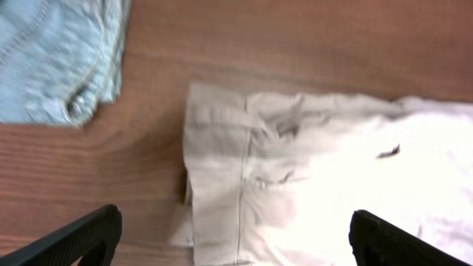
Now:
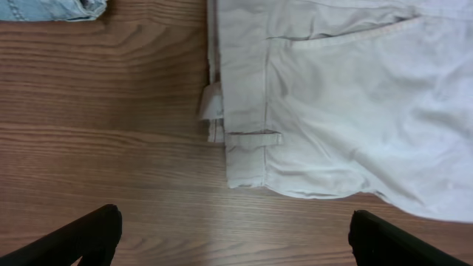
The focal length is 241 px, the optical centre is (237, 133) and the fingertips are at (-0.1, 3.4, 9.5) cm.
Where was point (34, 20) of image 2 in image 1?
[9, 122]
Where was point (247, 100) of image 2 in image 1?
[220, 232]
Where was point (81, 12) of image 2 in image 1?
[67, 121]
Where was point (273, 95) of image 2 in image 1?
[246, 225]
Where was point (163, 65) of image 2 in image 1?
[137, 167]
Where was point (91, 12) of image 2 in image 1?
[75, 119]
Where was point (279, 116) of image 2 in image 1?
[252, 243]
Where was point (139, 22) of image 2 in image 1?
[120, 127]
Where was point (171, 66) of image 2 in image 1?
[145, 168]
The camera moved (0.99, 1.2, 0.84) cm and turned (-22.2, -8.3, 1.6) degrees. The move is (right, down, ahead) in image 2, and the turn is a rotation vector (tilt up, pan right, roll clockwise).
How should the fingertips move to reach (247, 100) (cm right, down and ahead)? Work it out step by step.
Match in image 1: (220, 232)
Lens distortion: too large to triangulate
Estimated depth ≈ 28.4 cm
Right of the camera = (x - centre x) * depth / focal length = (247 - 237) * 28.4 / 241 = 1.2 cm
Down from the camera = (y - centre y) * depth / focal length = (100 - 133) * 28.4 / 241 = -3.9 cm
From the fingertips = (right, down, depth) - fingertips = (1.2, -3.9, 28.4) - (-0.1, 3.4, 9.5) = (1.3, -7.3, 18.9) cm
Between the fingers? no
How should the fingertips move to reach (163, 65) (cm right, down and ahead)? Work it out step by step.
Match in image 1: (137, 167)
Lens distortion: small, but the parallax is too slight for a reliable depth
Estimated depth ≈ 27.0 cm
Right of the camera = (x - centre x) * depth / focal length = (163 - 237) * 27.0 / 241 = -8.3 cm
Down from the camera = (y - centre y) * depth / focal length = (65 - 133) * 27.0 / 241 = -7.6 cm
From the fingertips = (right, down, depth) - fingertips = (-8.3, -7.6, 27.0) - (-0.1, 3.4, 9.5) = (-8.2, -11.0, 17.5) cm
Between the fingers? no
